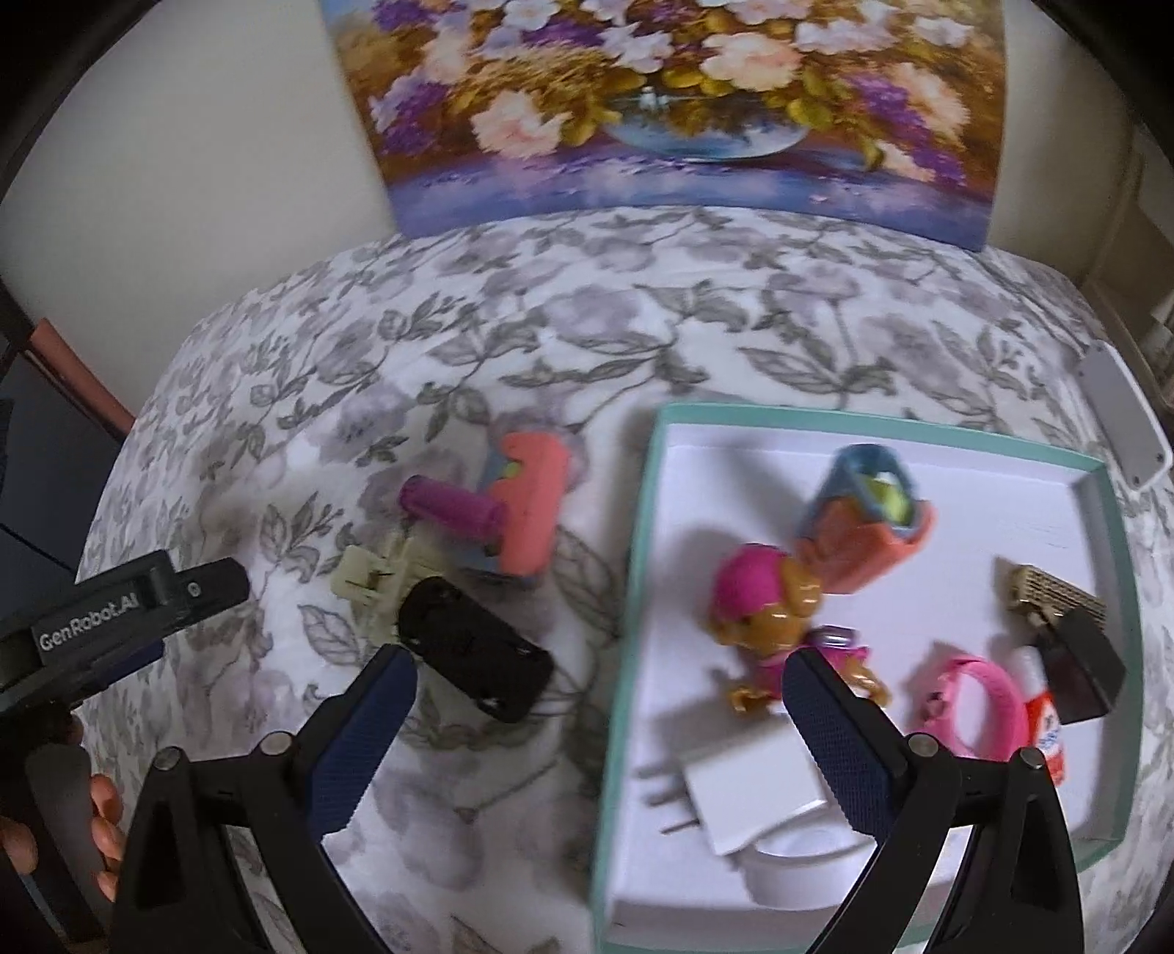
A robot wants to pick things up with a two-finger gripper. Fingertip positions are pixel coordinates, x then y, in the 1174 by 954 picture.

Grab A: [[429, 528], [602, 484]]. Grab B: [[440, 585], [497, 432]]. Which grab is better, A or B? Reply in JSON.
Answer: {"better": "B", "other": "slips"}

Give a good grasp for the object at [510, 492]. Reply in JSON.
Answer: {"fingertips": [[446, 579], [542, 427]]}

